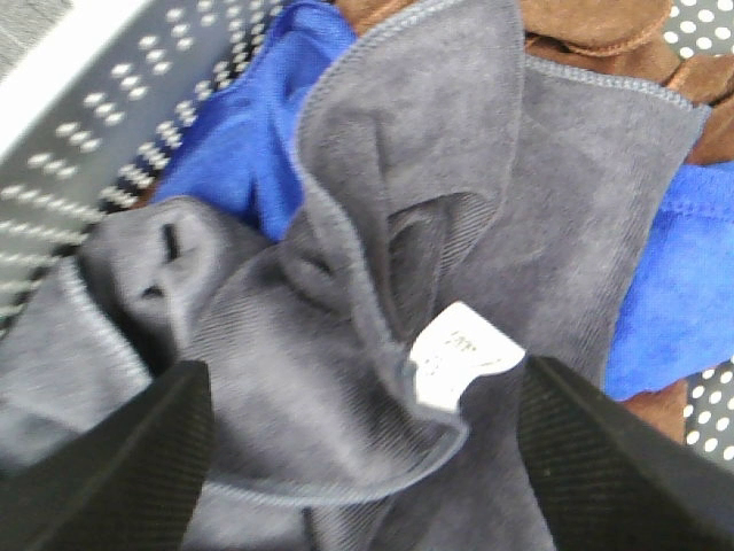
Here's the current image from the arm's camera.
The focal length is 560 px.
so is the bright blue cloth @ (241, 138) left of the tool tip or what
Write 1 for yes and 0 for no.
1

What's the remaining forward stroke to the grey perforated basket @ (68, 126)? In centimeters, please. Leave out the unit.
4.5

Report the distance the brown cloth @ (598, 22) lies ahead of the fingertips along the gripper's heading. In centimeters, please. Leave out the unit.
14.7

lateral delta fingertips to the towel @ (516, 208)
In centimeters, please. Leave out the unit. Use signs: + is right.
6.1

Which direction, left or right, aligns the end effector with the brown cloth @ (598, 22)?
right

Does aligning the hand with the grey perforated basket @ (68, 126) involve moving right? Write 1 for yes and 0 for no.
0

